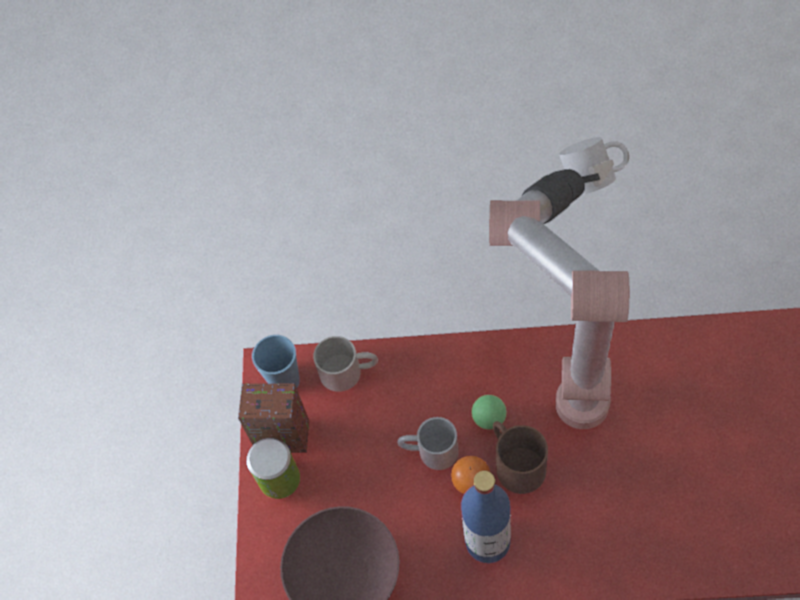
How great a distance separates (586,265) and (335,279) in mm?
1574

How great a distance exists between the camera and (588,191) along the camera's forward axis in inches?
75.75

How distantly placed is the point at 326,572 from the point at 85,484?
3.973ft

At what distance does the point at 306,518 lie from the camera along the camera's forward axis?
188.3 centimetres

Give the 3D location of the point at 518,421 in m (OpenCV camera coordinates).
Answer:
(0.212, 0.217, 2.008)

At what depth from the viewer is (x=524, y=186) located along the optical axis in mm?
3225

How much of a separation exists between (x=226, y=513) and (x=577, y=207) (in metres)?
1.28

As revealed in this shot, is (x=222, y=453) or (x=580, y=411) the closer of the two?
(x=580, y=411)

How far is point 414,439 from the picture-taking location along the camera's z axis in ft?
6.36

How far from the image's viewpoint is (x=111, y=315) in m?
3.14

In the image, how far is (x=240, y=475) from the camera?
6.577ft

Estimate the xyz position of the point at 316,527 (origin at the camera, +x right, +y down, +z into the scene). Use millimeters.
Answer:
(-142, 387, 1906)

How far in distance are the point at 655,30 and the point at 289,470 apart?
2151 millimetres

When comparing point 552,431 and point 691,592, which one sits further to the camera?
point 552,431

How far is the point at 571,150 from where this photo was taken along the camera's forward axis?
1931 mm

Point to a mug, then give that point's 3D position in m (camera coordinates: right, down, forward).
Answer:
(592, 157), at (0.327, -0.242, 1.905)

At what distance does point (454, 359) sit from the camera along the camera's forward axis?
2.08m
